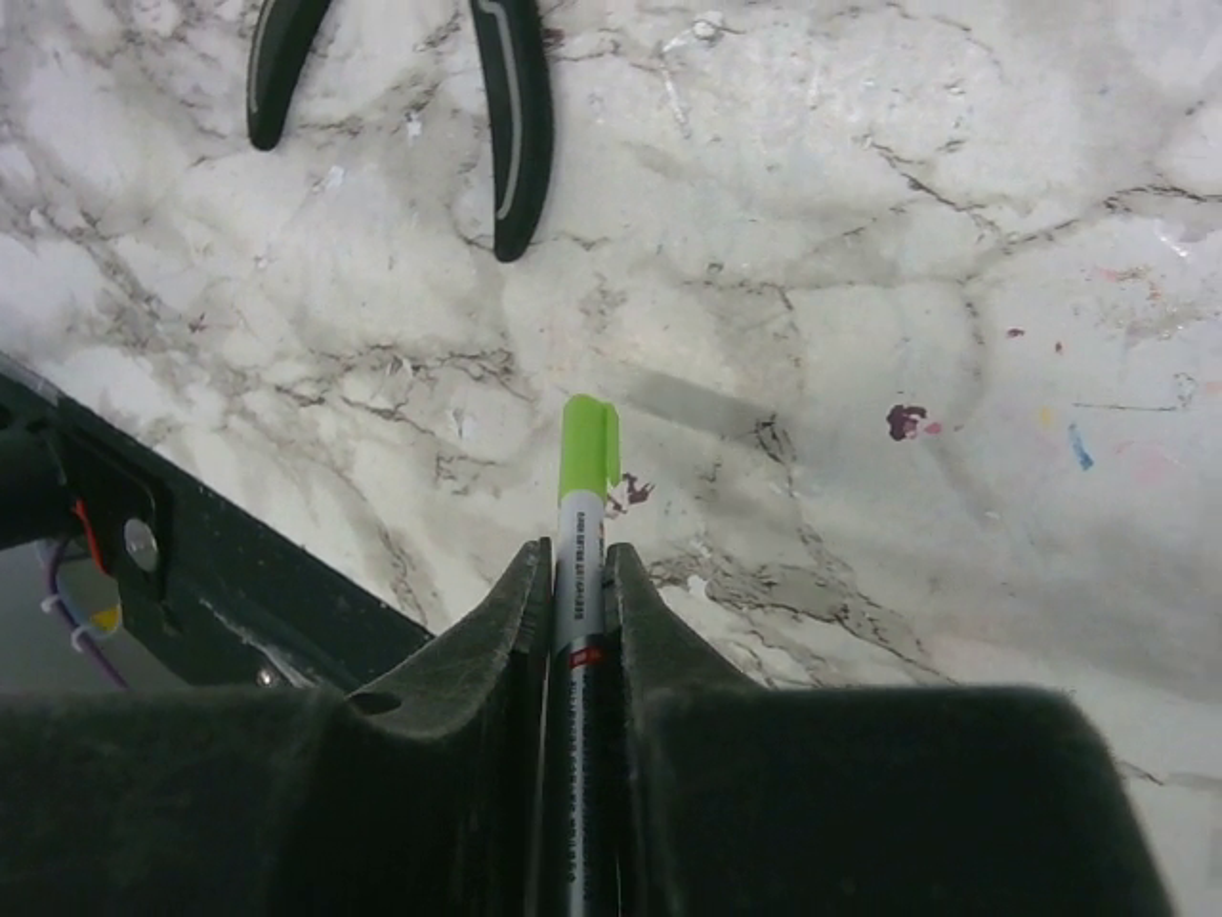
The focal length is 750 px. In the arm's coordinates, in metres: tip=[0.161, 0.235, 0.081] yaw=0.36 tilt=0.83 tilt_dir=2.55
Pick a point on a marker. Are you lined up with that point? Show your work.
Marker: pixel (587, 459)
Where the gripper would land if lowered straight down: (597, 556)
Error right in the image ≈ -0.017 m
Error up in the image ≈ 0.015 m
Image right, in the arm's axes = (cos(yaw), sin(yaw)) = (cos(0.36), sin(0.36)) = (0.936, 0.352)
Image up, in the arm's axes = (-sin(yaw), cos(yaw)) = (-0.352, 0.936)
Move = error right × image right + error up × image up = -0.017 × (0.936, 0.352) + 0.015 × (-0.352, 0.936) = (-0.021, 0.008) m
New position = tip + move = (0.161, 0.235) + (-0.021, 0.008) = (0.140, 0.243) m
Distance to move = √((-0.021)² + 0.008²) = 0.022 m
Lined up (within 0.02 m)? 0.022 ≥ 0.02, so no
